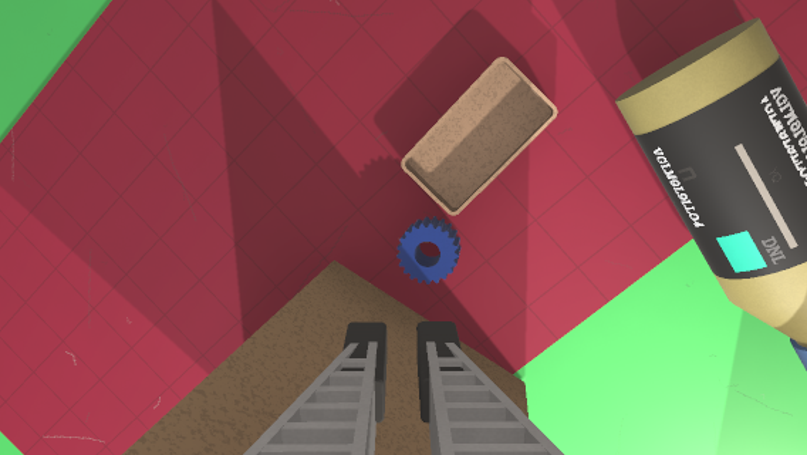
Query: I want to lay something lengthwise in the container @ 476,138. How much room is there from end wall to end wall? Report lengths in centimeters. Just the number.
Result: 6.1
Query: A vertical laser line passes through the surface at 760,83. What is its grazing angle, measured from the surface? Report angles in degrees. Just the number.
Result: 66
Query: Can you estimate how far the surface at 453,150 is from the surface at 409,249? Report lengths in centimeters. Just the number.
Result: 5.0
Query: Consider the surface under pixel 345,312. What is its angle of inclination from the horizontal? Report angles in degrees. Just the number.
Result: 90
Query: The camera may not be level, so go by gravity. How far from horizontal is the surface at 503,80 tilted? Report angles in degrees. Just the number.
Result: 0
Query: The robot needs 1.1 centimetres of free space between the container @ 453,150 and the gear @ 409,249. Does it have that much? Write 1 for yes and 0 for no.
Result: 0
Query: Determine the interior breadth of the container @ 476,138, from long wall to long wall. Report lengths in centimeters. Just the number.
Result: 3.2
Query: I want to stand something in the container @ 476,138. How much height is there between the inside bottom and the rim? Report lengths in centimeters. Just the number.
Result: 1.2
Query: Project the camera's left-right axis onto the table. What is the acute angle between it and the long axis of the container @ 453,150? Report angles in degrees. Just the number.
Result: 46
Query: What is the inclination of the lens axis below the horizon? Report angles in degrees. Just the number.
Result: 76
